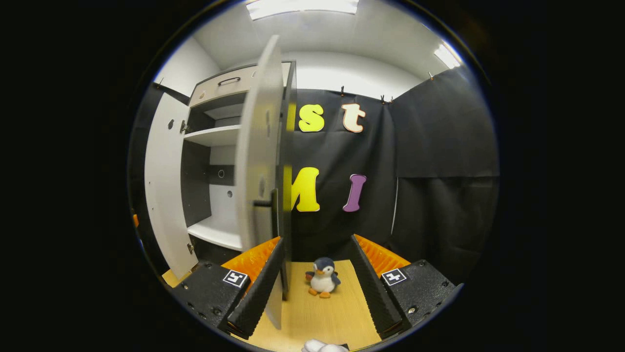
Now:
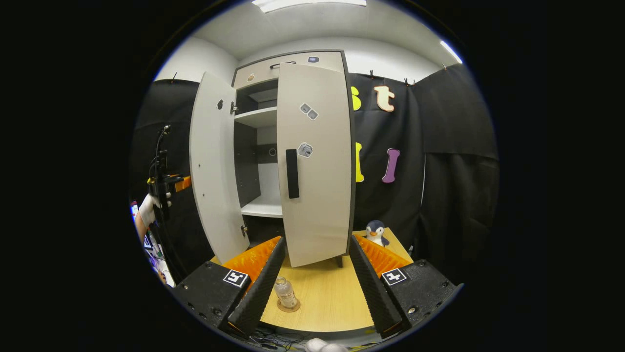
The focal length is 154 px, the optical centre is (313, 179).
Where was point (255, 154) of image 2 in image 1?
[206, 174]
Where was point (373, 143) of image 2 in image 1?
[334, 169]
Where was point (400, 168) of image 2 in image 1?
[366, 195]
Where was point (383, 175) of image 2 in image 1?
[344, 203]
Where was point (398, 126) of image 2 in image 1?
[367, 149]
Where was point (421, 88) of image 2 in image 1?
[399, 105]
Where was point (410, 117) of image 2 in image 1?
[383, 139]
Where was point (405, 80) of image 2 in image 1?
[381, 97]
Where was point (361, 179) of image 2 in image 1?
[316, 208]
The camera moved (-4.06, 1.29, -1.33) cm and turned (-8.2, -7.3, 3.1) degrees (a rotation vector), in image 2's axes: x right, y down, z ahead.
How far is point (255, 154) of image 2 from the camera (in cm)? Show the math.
Match in image 1: (206, 174)
Lens distortion: too large to triangulate
Estimated depth ≈ 18.6 cm
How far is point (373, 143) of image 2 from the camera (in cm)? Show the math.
Match in image 1: (334, 169)
Lens distortion: too large to triangulate
Estimated depth ≈ 24.5 cm
